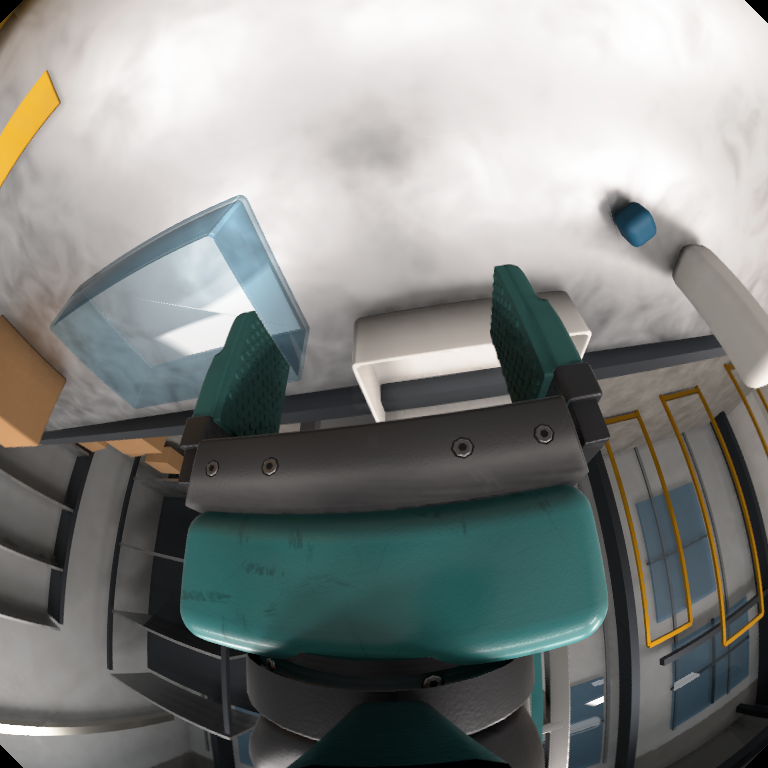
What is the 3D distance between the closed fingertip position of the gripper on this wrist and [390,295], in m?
0.14

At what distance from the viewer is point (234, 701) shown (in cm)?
153.2

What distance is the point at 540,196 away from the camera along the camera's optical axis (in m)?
0.18

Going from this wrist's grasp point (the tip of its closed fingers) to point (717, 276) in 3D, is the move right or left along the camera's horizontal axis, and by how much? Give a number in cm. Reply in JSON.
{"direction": "right", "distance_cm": 29.0}

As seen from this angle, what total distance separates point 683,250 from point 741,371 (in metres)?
0.12

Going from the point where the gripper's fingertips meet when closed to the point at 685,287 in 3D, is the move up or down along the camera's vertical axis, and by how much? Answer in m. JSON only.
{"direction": "up", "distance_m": 0.065}

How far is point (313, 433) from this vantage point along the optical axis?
7.2 cm

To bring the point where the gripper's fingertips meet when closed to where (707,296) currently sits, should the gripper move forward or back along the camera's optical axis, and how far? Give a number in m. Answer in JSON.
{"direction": "forward", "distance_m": 0.039}

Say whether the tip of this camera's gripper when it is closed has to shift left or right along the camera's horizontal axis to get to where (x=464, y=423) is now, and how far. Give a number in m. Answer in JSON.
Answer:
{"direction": "right", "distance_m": 0.020}

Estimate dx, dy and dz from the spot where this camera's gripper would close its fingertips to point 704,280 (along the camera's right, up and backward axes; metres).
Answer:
(0.286, 0.065, -0.038)

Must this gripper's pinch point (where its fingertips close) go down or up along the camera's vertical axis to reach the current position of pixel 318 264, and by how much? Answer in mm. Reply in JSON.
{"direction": "up", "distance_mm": 66}

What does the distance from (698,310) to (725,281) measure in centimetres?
4.4

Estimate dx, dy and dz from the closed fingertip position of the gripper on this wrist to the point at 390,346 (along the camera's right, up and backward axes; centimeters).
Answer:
(0.8, 0.3, -11.7)

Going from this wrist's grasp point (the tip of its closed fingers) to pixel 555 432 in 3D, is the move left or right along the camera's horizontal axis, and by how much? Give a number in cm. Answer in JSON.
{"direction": "right", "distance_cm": 3.9}

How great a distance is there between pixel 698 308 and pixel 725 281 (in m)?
0.04

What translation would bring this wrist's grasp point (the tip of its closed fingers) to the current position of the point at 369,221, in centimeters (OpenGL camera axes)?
(-0.8, 8.7, -7.3)

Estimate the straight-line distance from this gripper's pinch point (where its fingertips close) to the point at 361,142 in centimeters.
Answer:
12.5

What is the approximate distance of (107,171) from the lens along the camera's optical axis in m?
0.13

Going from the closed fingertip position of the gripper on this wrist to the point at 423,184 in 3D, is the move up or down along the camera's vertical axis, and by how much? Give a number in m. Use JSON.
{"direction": "up", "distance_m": 0.105}

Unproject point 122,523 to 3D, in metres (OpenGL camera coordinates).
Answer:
(-2.589, -1.381, -2.172)
